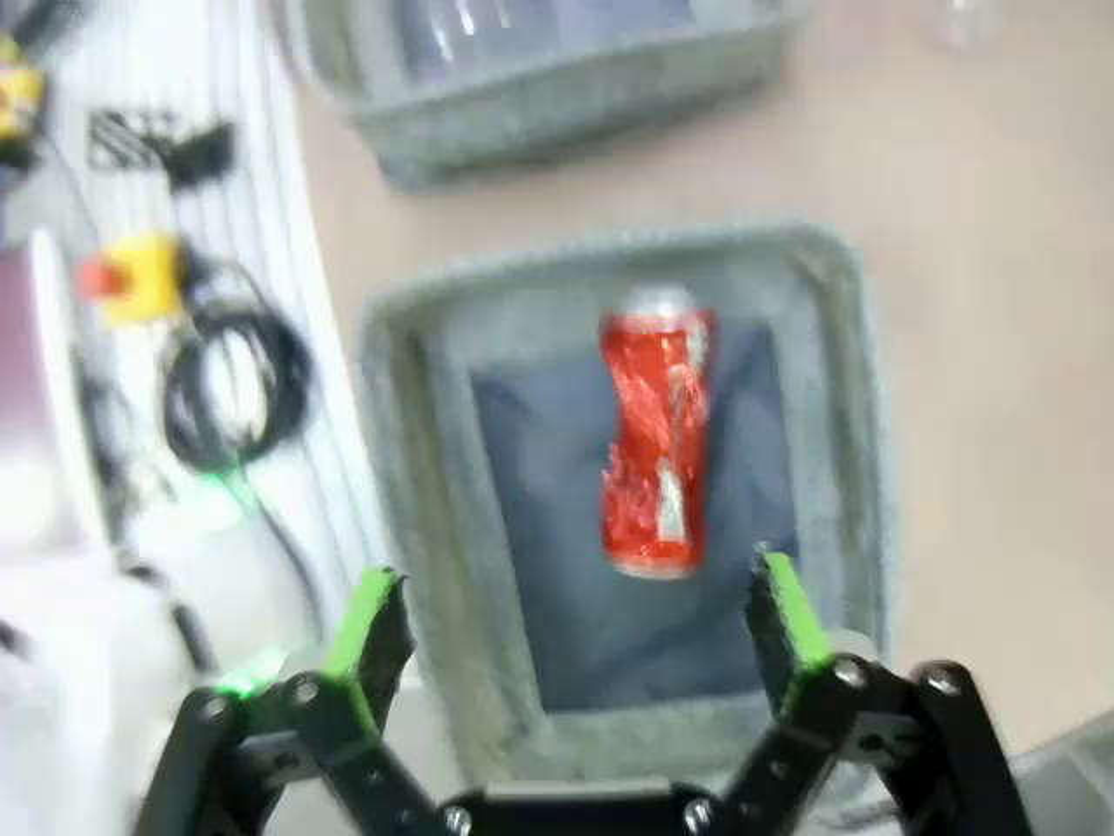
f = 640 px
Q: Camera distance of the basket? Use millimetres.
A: The depth is 294mm.
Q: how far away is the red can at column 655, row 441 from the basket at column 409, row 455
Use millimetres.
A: ~115mm
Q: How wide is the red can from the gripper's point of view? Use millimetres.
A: Approximately 44mm.
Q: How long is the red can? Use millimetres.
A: 142mm end to end.
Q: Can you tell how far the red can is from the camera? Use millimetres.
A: 290mm from the camera.
